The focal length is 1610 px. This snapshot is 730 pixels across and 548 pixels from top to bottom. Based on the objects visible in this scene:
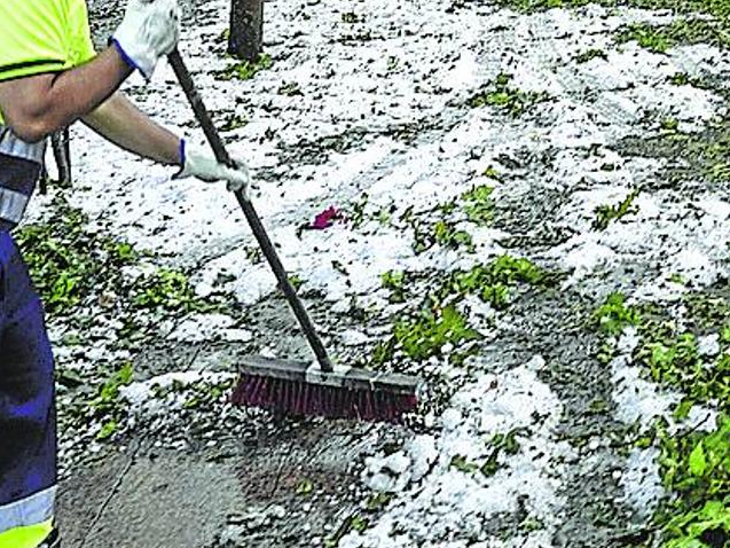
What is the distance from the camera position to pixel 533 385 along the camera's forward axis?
5174 mm

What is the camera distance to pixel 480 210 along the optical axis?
731 centimetres

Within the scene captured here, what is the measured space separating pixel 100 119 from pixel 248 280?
9.28 ft

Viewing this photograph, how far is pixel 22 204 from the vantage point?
11.1 ft

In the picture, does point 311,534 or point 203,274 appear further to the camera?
point 203,274

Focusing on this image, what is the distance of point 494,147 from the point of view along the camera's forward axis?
8.70m

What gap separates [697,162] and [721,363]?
322 centimetres

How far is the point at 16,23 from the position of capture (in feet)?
10.3

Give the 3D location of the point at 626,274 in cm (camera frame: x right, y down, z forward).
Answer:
(102, 0, 627)

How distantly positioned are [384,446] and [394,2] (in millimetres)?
11559

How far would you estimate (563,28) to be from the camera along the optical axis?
13.7 metres

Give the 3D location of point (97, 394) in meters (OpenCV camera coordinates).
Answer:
(-0.87, 0.39, 5.23)

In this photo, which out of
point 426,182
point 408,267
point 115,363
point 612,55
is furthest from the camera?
point 612,55

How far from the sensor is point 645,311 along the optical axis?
5.80m

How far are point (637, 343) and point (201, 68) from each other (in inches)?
264

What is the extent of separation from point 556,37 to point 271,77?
2.97 m

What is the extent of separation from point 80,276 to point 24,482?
286 centimetres

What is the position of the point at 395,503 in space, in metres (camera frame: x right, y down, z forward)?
(0.08, 0.61, 4.33)

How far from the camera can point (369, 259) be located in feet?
21.9

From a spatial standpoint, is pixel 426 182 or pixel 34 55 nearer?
pixel 34 55

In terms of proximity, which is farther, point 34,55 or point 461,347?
point 461,347

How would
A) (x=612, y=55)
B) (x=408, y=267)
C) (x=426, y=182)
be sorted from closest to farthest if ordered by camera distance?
(x=408, y=267) < (x=426, y=182) < (x=612, y=55)

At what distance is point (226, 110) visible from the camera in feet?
32.7
